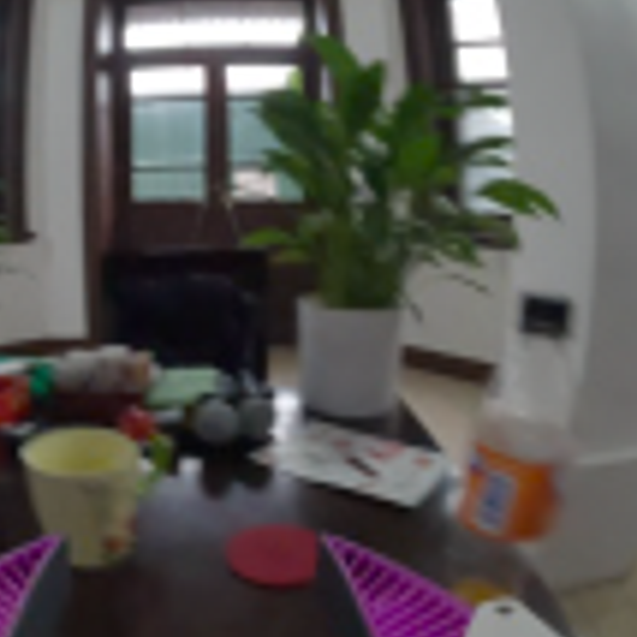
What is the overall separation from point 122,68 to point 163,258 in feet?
9.65

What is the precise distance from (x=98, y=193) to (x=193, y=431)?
311.0 cm

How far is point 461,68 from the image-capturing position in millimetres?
3278

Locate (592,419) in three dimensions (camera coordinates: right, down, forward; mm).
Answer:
(749, 250, 1220)

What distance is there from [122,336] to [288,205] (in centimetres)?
282.2

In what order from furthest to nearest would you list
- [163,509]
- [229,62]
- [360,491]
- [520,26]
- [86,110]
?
[229,62] → [86,110] → [520,26] → [360,491] → [163,509]

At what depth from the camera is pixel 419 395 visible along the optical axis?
3.22 meters

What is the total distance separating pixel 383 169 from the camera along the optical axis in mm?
770

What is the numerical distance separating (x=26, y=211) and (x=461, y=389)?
3215 mm

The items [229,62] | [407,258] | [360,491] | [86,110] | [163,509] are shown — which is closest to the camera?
[163,509]

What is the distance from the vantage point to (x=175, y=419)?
2.024 feet

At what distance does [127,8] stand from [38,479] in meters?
4.17

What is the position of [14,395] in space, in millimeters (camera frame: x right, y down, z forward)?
(-406, 106, 614)

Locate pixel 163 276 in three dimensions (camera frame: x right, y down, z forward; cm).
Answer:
(-38.9, -10.8, 127.9)

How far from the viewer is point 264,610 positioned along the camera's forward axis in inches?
13.52

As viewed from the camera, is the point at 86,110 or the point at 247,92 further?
the point at 247,92

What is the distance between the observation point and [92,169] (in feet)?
10.59

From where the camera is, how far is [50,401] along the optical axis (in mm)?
676

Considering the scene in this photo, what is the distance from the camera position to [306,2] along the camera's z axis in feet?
11.65

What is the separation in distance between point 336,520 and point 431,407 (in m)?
2.60

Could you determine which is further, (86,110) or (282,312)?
(282,312)

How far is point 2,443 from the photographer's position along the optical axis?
558mm
